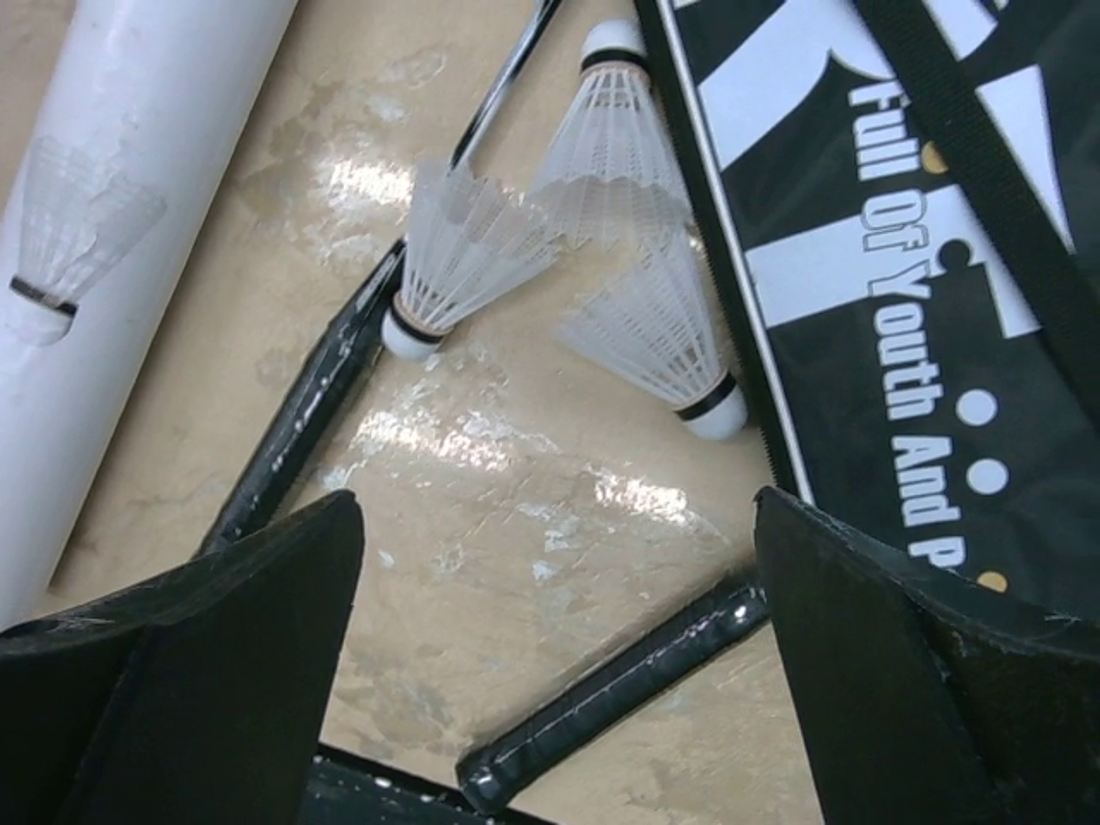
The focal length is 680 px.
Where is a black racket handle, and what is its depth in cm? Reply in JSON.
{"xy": [727, 614], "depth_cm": 26.6}
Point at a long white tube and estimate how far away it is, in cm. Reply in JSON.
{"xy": [158, 78], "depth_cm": 25.3}
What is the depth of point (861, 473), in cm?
24.1
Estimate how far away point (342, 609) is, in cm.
13.5
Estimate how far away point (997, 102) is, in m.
0.215
